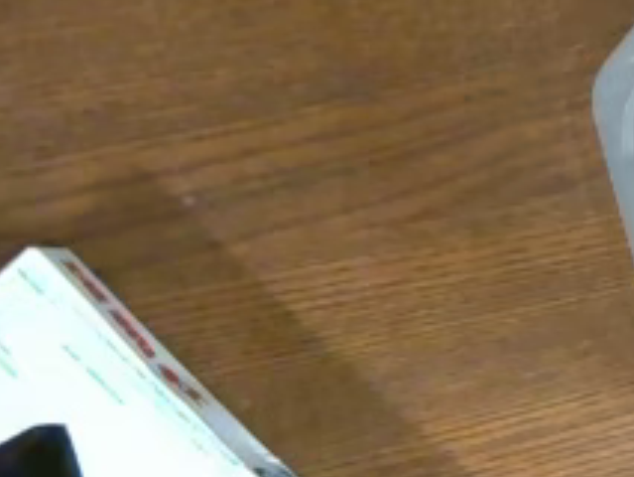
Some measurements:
**Is distance camera to the spot at pixel <507, 257> smaller than 5 inches?**
no

**Range to the spot at pixel <352, 129>, in inches?**
From the viewpoint of this photo, the spot at pixel <352, 129> is 10.3 inches away.

**I'd like to know the distance between the spot at pixel <352, 129> and the spot at pixel <299, 87>. Use inches.**
A straight line from the spot at pixel <352, 129> to the spot at pixel <299, 87> would be 0.7 inches long.

**The spot at pixel <299, 87> — depth, in inches?**
The camera is separated from the spot at pixel <299, 87> by 10.4 inches.

